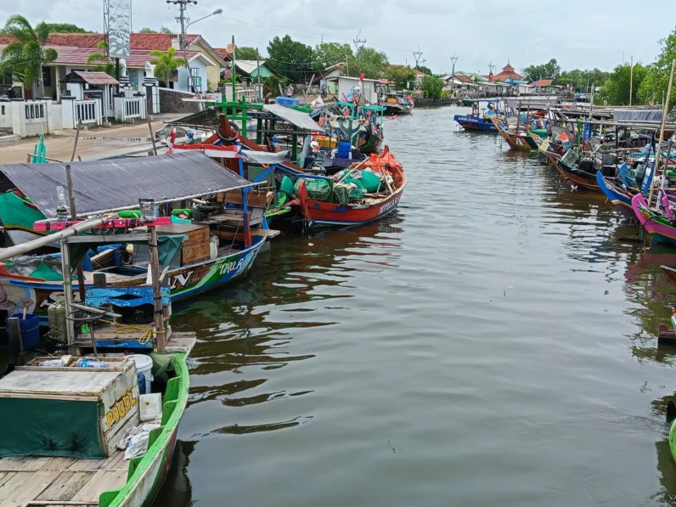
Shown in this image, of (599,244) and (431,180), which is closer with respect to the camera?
(599,244)

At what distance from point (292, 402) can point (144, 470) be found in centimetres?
378

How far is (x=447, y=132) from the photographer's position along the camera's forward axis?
58.4 meters

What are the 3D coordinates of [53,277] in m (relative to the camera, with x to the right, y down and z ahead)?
(-4.45, 0.37, 11.49)

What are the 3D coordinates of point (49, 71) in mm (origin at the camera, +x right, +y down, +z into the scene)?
(-15737, -9999, 40063)

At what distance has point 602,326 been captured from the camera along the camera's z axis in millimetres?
12754

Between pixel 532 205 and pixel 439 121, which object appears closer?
pixel 532 205

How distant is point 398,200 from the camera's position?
2409 centimetres

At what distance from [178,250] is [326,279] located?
382 centimetres

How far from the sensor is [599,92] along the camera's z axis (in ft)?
204

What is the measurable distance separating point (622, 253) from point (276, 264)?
937cm

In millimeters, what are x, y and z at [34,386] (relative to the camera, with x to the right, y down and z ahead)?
(-3033, 1339, 7385)

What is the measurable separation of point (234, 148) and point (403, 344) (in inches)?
316

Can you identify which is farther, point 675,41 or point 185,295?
point 675,41

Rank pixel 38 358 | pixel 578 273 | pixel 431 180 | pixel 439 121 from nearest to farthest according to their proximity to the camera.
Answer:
1. pixel 38 358
2. pixel 578 273
3. pixel 431 180
4. pixel 439 121

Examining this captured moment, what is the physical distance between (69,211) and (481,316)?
7355 millimetres

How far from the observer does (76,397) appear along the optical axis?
280 inches

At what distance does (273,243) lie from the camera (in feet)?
63.3

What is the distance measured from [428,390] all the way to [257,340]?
343 centimetres

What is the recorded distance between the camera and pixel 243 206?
15.5 metres

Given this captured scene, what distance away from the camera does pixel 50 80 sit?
132 feet

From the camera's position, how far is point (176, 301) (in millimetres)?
13640

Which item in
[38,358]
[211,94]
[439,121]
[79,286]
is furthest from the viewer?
[439,121]
